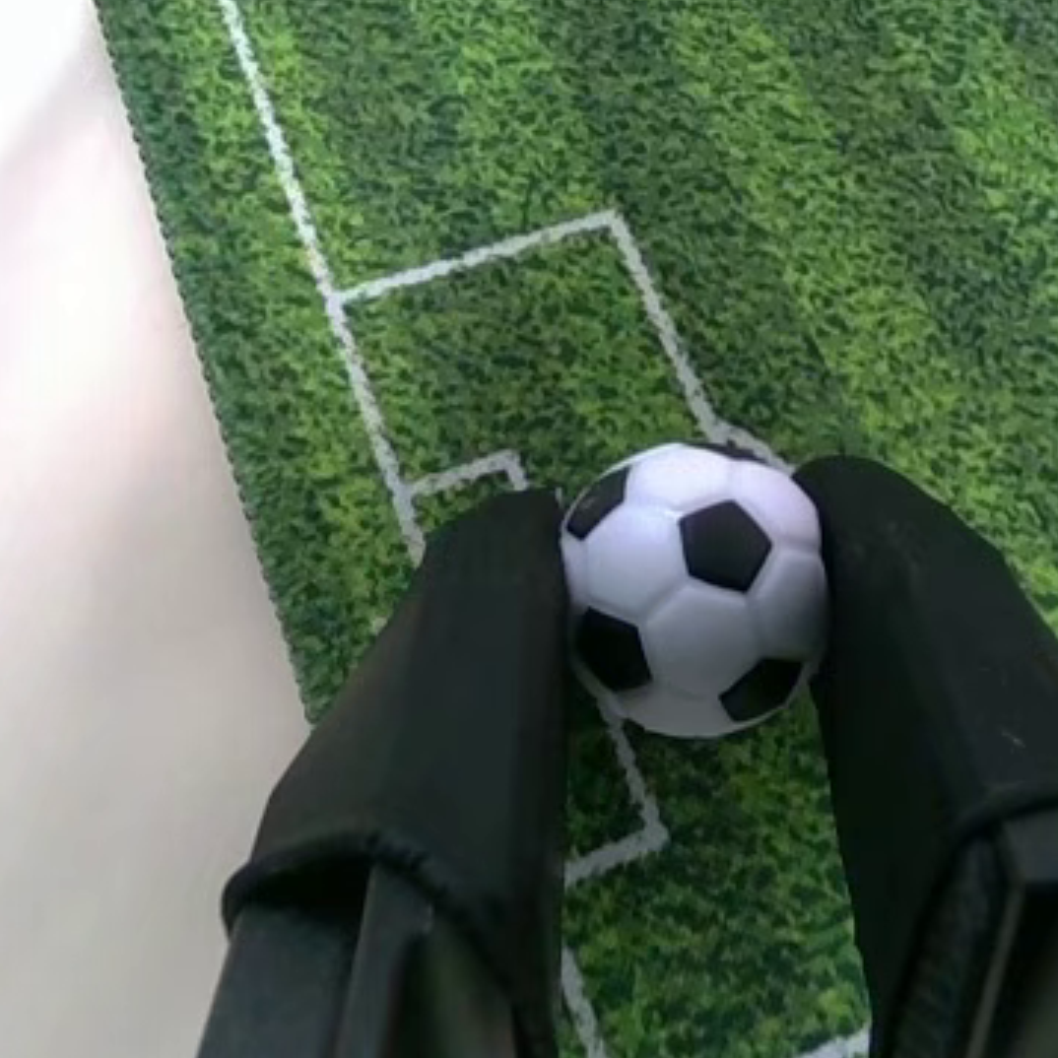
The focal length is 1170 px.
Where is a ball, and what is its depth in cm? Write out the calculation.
Location: (695, 586)
Edge pixels: (693, 447), (693, 737)
Apparent size = 737 - 447 = 290 px
Physical size: about 2.2 cm
Depth = focal length * physical size / apparent size = 1170 * 2.2 / 290 = 8.9 cm
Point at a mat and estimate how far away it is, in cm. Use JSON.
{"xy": [944, 104], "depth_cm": 13.2}
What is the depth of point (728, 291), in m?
0.12
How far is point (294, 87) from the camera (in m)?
0.13
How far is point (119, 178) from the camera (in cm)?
12.4
